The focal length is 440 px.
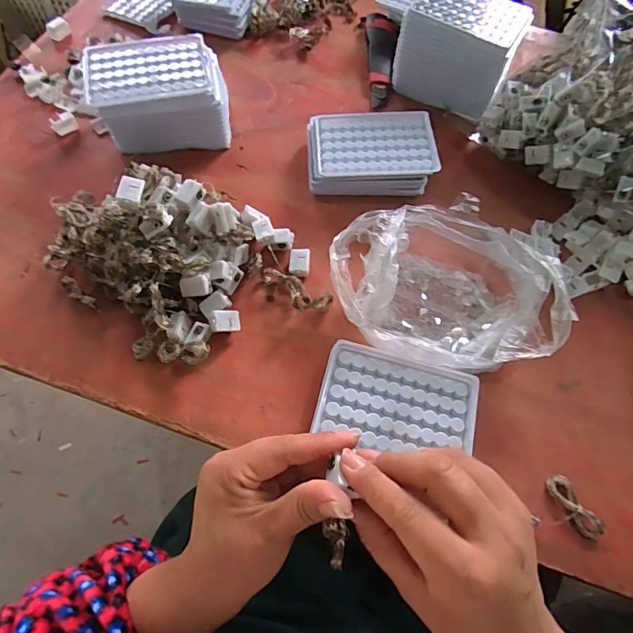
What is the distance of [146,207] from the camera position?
386 mm

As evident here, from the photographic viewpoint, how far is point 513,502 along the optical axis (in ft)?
0.777

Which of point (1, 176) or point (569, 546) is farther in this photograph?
point (1, 176)

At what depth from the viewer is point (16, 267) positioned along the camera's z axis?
44.4 cm

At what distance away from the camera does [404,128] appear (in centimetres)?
50.0

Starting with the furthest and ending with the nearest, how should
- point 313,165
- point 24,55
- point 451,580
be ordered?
point 24,55 > point 313,165 > point 451,580

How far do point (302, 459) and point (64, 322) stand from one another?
0.291m

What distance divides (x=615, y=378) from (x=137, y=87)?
562 millimetres

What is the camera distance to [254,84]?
578 millimetres

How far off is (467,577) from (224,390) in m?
0.253

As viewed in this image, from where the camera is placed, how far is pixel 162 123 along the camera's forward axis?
1.571ft

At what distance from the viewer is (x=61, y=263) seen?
0.433 meters

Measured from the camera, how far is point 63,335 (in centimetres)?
41.3

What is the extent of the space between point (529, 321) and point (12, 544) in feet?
3.038

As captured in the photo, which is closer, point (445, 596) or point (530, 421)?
point (445, 596)

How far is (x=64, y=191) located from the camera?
0.489 m

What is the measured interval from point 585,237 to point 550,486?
26.7cm

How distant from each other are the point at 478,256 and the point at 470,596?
340 millimetres

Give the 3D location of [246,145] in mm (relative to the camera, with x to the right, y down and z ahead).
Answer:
(-83, -205, 531)

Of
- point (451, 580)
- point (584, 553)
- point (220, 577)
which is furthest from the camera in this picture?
point (584, 553)

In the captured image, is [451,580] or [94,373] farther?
[94,373]

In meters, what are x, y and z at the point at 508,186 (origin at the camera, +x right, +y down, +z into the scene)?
(0.229, -0.155, 0.528)

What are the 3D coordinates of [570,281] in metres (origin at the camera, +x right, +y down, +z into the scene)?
(0.264, -0.036, 0.461)
